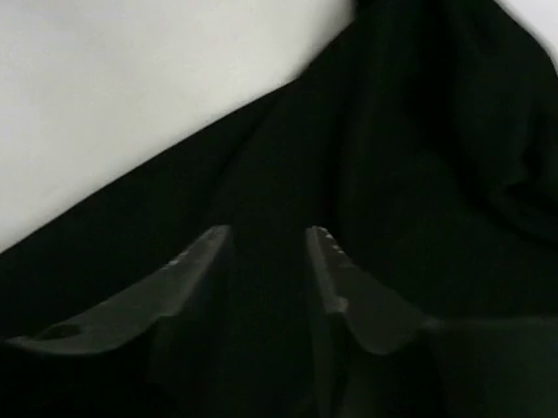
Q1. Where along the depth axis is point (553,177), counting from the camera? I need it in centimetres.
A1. About 34.1 cm.

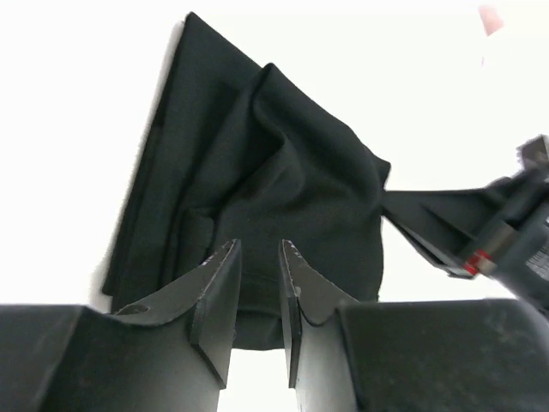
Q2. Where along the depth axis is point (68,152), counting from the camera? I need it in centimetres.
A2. About 14.0 cm.

